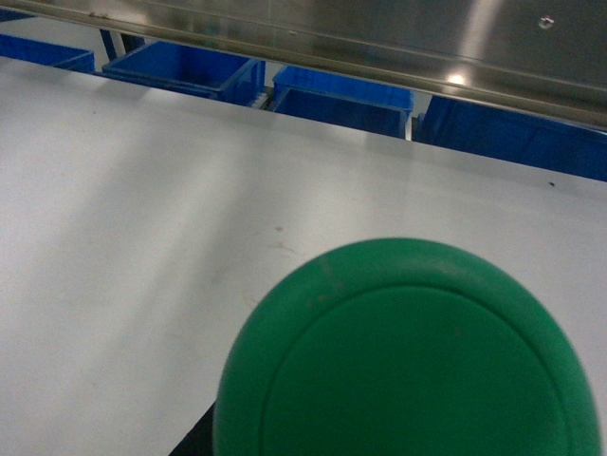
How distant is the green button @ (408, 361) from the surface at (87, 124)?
17.4 inches

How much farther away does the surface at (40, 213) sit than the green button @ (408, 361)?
10.1 inches

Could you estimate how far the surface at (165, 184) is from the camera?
14.0 inches

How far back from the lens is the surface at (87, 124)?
15.8 inches

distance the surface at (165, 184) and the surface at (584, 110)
15.1 inches

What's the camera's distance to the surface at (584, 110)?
13.1 inches

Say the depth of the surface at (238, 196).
14.0 inches

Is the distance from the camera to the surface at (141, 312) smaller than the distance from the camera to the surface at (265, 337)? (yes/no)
no

